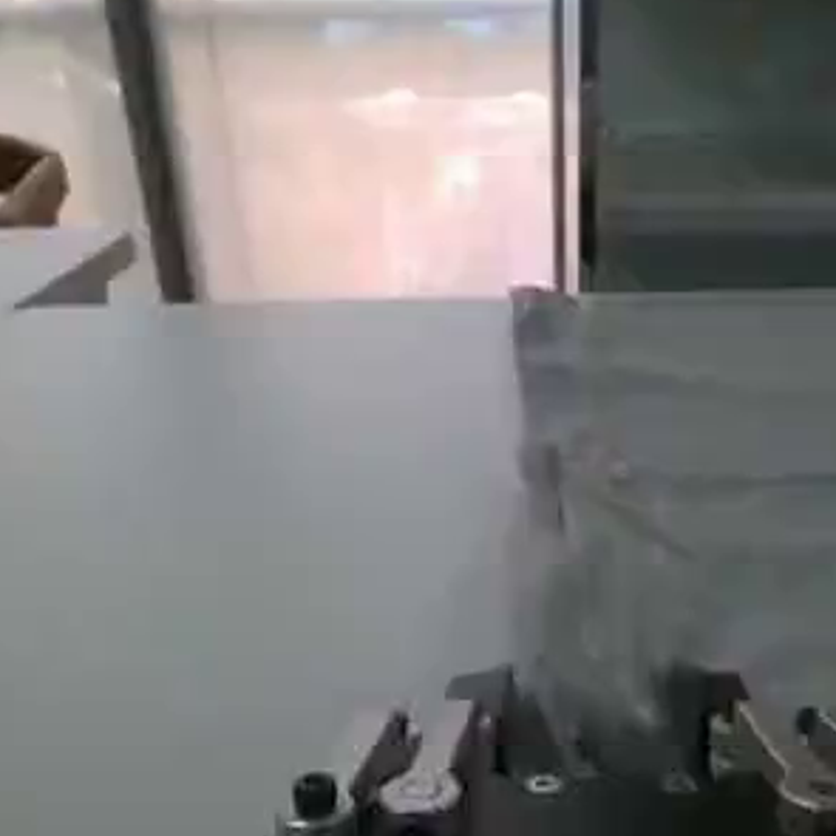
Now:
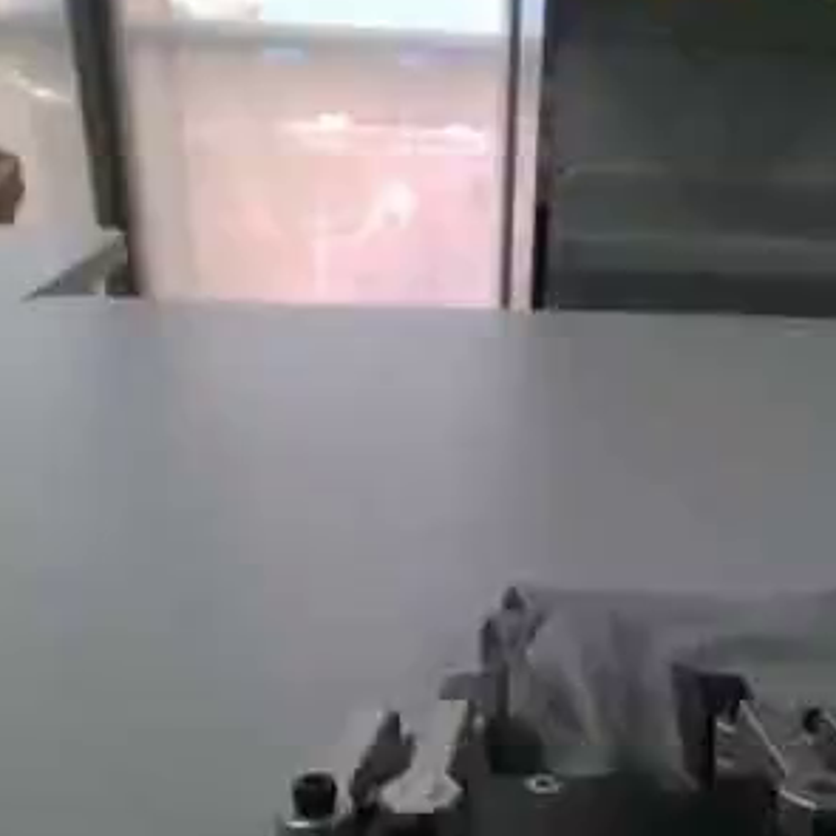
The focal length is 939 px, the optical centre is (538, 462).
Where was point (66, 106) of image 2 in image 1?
[116, 98]
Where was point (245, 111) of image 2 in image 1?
[287, 92]
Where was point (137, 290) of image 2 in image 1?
[189, 284]
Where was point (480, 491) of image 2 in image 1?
[478, 532]
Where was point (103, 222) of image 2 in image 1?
[150, 218]
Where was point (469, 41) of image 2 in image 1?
[513, 0]
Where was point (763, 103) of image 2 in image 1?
[833, 44]
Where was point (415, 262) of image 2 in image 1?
[468, 238]
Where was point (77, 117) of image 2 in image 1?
[121, 109]
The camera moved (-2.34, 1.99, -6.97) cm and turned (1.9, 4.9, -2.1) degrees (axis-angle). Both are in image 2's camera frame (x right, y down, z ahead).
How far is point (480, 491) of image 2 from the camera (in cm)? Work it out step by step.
In image 1: (478, 532)
Lens distortion: small
With the camera's turn undone = (478, 532) rotated by (-1.9, -4.9, 2.1) degrees = (393, 560)
Disparity in x = 393 − 480 = -87 px
Pixels from centre = 393 − 538 = -145 px
Depth = (focal length × move right − pixels from centre × move ahead) / disparity = (939 × (-2.34) − (-145) × (-6.97)) / (-87) = (-2197.26 − 1010.65) / (-87) = -3207.91 / (-87) = 36.9 cm
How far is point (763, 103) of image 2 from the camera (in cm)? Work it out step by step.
In image 1: (833, 44)
Lens distortion: small
With the camera's turn undone = (833, 44) rotated by (-1.9, -4.9, 2.1) degrees = (757, 99)
Disparity in x = 757 − 763 = -6 px, too small to triangulate
Estimated depth ≈ 141.8 cm
